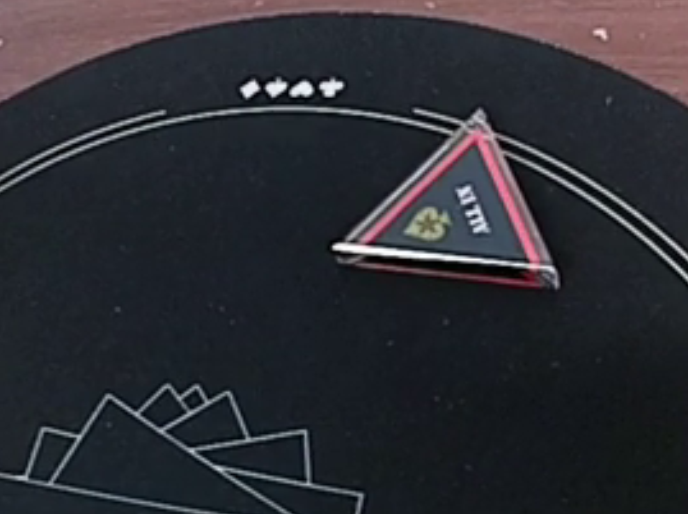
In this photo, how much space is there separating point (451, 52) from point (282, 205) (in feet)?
0.283

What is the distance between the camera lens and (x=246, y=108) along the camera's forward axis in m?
0.324

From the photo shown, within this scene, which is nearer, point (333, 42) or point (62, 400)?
point (62, 400)

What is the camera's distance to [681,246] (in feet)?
0.819

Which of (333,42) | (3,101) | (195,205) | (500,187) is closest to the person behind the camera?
(500,187)

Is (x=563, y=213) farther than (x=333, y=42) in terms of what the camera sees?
No

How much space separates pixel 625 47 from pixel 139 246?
0.619 feet

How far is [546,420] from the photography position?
23.1 centimetres

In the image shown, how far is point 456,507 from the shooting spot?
22.5 centimetres

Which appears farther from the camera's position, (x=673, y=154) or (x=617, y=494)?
(x=673, y=154)

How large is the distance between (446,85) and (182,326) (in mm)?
124

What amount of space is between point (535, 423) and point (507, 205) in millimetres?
71

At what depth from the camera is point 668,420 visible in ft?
0.729

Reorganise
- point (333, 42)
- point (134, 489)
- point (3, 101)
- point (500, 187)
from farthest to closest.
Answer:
point (3, 101)
point (333, 42)
point (500, 187)
point (134, 489)

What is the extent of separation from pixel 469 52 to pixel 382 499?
0.550 feet

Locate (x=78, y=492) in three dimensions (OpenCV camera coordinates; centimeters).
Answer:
(-8.4, 7.1, 25.5)

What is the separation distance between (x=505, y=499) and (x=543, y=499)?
0.010 meters

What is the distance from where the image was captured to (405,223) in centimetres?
27.3

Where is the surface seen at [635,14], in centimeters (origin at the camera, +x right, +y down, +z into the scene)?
(10.9, -9.4, 30.9)

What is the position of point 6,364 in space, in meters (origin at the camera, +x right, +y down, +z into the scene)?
(-0.119, 0.036, 0.288)

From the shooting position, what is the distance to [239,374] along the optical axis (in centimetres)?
26.3

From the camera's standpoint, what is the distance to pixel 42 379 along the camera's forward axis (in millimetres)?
281

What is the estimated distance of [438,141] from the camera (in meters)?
0.292
